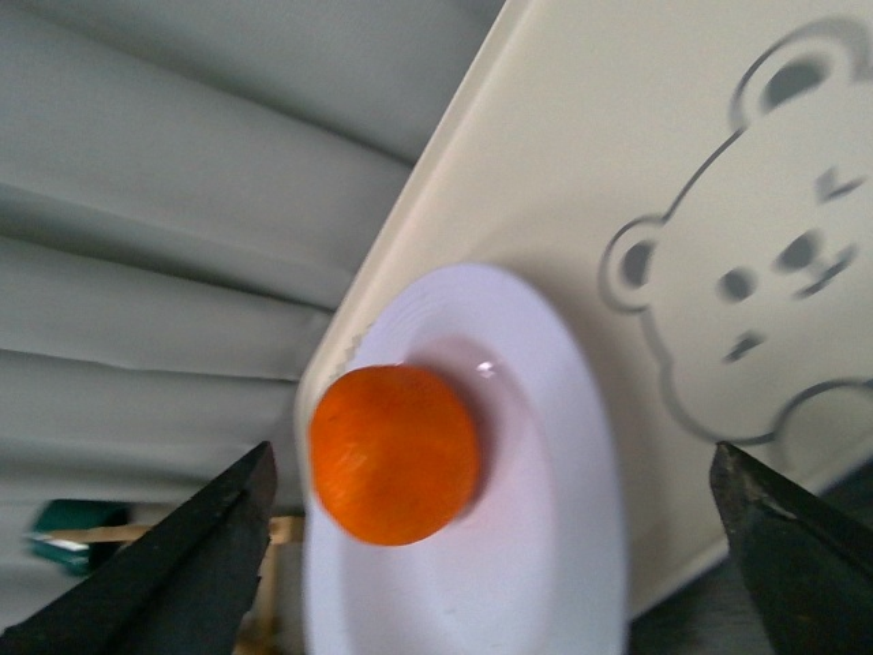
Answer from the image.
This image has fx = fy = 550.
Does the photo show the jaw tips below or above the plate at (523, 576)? above
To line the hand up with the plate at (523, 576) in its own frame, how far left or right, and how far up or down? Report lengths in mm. 25 right; 114 down
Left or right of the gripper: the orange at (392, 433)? left
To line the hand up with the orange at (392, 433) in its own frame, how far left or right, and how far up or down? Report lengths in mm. 25 left; 63 down
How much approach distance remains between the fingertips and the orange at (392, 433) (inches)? 3
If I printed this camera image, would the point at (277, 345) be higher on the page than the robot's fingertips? yes
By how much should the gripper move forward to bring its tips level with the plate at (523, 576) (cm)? 6
